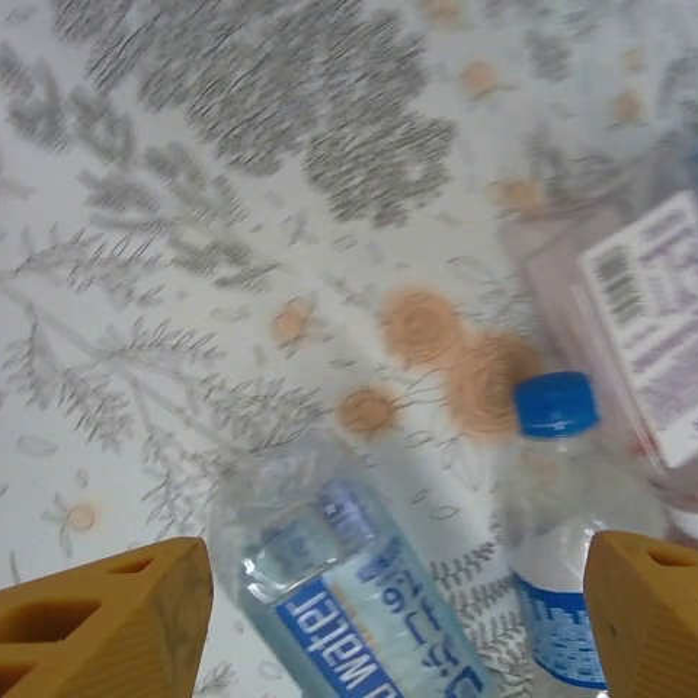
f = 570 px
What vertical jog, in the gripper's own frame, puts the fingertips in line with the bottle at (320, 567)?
Down 0.055 meters

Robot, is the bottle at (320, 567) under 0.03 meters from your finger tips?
No

